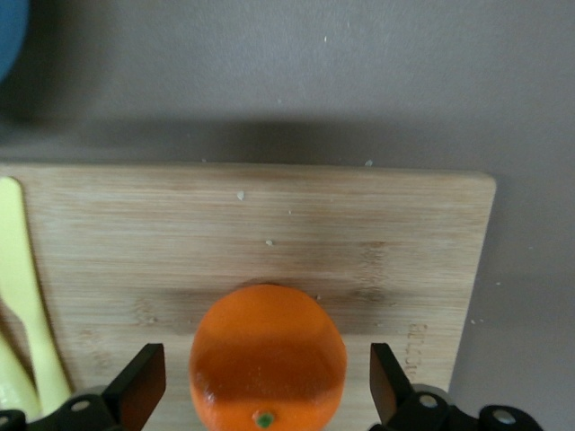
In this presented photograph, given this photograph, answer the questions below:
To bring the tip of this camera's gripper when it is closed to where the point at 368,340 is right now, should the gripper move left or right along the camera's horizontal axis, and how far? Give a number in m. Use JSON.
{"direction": "right", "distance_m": 0.055}

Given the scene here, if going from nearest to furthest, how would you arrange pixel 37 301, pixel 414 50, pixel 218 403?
pixel 218 403 < pixel 414 50 < pixel 37 301

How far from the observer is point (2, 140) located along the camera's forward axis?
176mm

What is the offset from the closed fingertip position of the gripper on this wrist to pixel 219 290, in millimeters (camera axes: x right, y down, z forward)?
(-28, -24, 24)

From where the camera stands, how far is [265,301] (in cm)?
16.2

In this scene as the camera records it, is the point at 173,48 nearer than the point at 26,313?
Yes

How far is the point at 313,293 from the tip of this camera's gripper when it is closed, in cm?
4.0

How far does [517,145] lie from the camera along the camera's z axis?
17.5 cm

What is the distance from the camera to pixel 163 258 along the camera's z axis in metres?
0.18

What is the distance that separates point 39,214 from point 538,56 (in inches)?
9.99

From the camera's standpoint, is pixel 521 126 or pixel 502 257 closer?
pixel 521 126

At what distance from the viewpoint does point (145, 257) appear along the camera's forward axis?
182 millimetres

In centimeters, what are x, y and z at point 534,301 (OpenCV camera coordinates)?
(14.5, 4.9, 20.6)

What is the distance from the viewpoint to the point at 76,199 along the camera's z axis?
17.2cm

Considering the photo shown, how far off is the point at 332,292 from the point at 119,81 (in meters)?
0.15

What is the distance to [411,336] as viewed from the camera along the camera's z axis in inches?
7.75

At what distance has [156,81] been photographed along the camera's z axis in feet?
0.55

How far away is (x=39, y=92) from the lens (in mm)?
168

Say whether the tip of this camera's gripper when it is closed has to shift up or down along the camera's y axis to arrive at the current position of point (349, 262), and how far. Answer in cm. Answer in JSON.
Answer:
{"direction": "up", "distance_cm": 4.0}

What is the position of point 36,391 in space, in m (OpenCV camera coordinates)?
(-0.155, 0.105, 0.210)

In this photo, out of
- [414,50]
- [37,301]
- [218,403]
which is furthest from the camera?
[37,301]

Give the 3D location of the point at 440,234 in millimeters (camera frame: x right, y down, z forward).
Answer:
(76, 8, 175)

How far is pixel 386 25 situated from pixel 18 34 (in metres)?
0.15

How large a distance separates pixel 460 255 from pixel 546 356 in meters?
0.11

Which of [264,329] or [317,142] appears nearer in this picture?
[264,329]

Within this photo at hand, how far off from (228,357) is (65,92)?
148 millimetres

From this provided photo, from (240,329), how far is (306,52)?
5.10 inches
